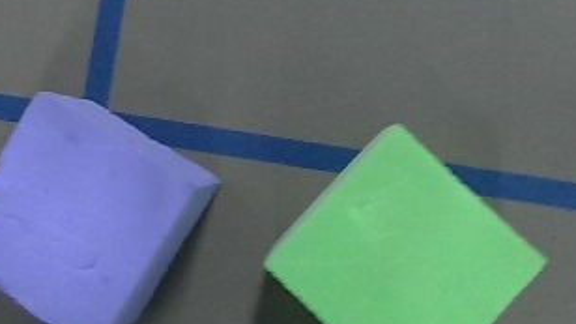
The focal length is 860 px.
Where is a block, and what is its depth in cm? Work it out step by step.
Location: (83, 212)
Opposite edges: (26, 308), (133, 128)
Size in pixels = √((133 - 26)² + (308 - 128)²) = 209 px
Real size ≈ 5.9 cm
Distance from the camera = focal length · real size / size in pixels = 860 · 5.9 / 209 = 24.3 cm
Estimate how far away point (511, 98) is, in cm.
29.4
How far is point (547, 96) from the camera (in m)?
0.293
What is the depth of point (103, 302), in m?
0.244
